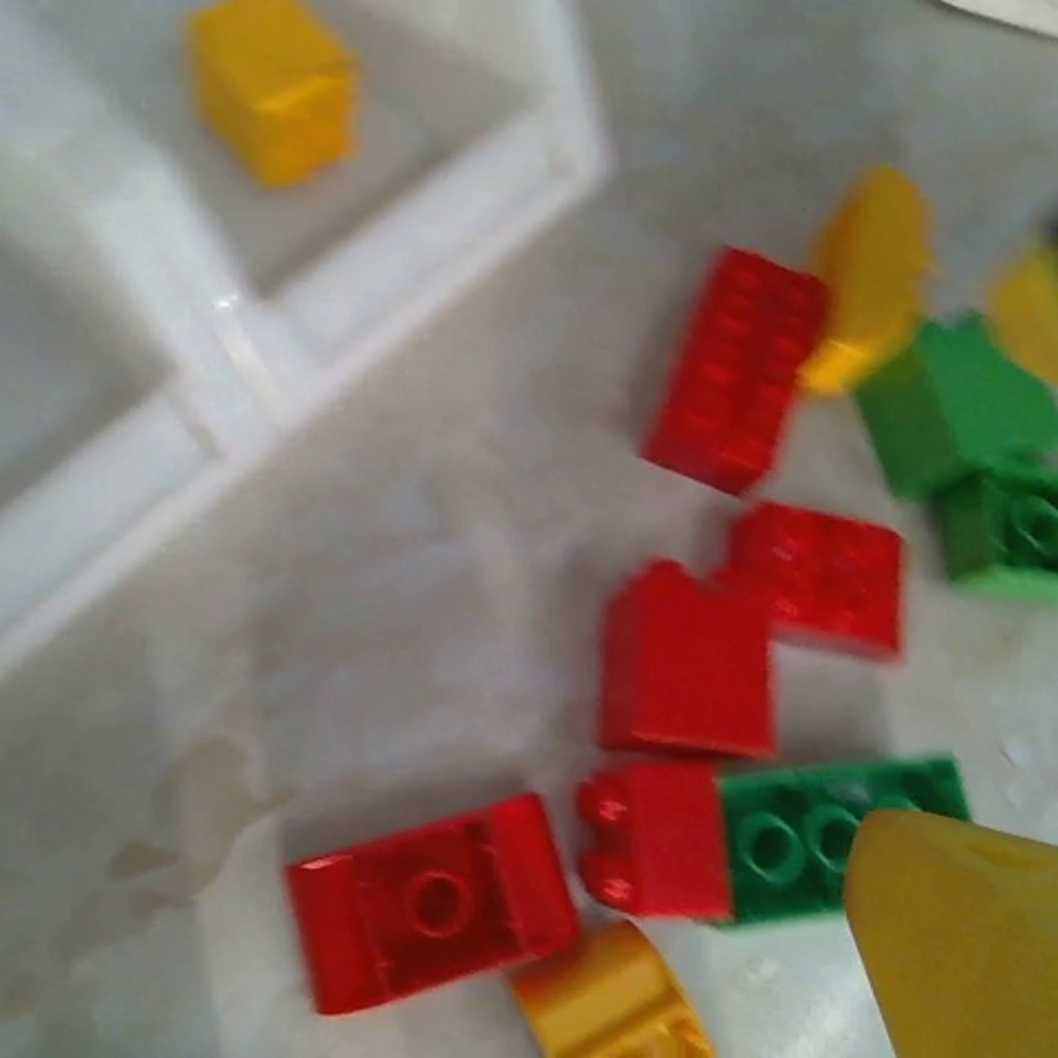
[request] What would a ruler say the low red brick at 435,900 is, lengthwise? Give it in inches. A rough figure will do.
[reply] 2 inches
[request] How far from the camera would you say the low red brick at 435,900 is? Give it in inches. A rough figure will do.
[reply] 7 inches
